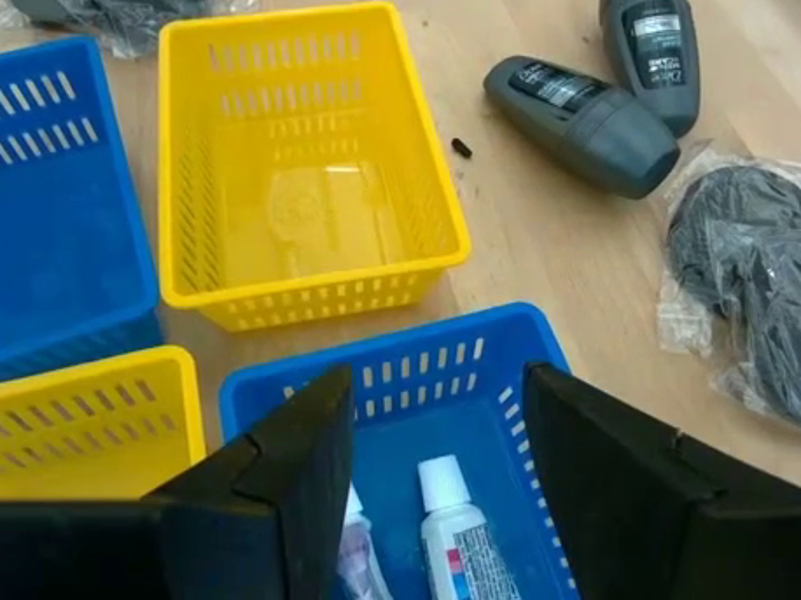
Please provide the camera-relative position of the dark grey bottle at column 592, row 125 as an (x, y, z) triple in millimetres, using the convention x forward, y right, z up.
267, 98, 78

